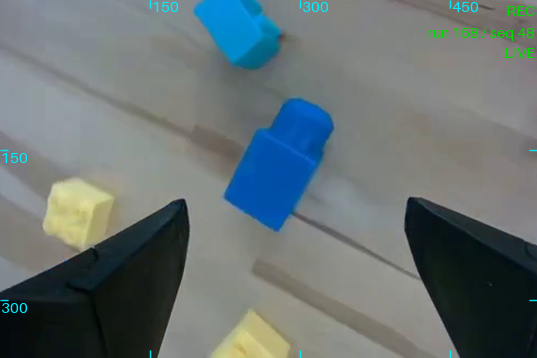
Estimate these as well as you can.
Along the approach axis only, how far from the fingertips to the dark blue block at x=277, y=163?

About 5.4 cm.

